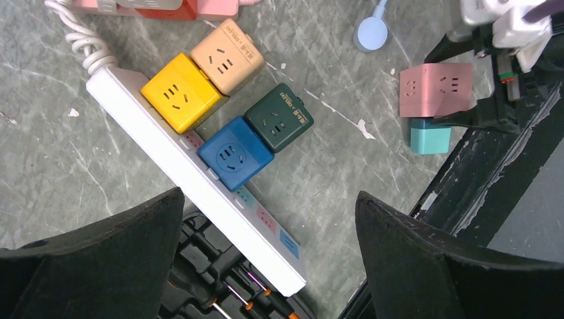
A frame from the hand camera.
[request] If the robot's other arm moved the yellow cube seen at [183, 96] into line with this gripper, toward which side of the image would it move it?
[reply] right
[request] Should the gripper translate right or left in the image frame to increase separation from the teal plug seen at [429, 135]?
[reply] left
